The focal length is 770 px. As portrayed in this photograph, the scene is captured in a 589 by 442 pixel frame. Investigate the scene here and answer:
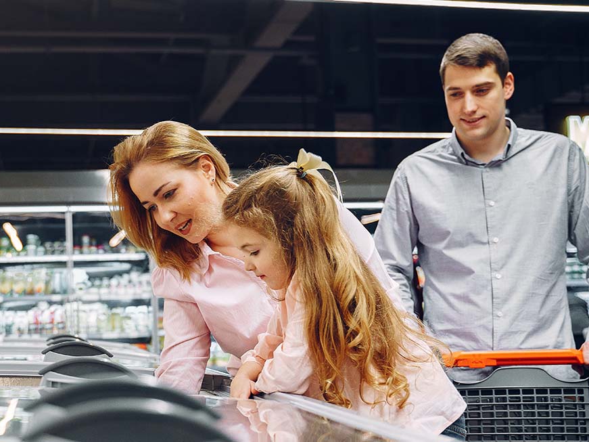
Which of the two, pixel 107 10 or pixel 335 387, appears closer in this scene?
pixel 335 387

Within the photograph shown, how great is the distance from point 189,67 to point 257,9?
8.25ft

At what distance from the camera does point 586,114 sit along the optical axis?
6.86 metres

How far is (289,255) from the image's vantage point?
1.61 meters

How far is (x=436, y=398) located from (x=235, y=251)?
0.64 metres

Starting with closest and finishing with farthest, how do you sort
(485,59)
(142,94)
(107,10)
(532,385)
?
(532,385) < (485,59) < (107,10) < (142,94)

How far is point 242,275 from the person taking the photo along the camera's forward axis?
1.89 m

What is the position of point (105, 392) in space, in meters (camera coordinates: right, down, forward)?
(-0.19, 0.17, 0.76)

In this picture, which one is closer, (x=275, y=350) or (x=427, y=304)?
(x=275, y=350)

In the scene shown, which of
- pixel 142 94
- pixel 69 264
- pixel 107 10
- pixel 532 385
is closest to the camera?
pixel 532 385

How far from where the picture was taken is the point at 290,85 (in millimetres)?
10930

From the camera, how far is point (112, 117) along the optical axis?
10800 millimetres

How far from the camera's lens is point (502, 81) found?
7.16ft

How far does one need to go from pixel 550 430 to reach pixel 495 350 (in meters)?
0.38

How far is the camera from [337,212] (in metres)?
1.64

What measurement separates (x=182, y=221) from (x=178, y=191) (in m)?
0.08

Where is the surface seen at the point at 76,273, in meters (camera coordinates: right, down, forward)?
(-2.03, 0.48, 7.17)

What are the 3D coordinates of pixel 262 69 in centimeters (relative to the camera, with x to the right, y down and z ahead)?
(-45, -216, 1101)

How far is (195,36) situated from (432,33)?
3166mm

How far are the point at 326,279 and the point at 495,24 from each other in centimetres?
926

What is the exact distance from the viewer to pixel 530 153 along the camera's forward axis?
7.34ft

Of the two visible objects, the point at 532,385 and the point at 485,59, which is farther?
the point at 485,59

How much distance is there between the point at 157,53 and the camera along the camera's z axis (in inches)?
422
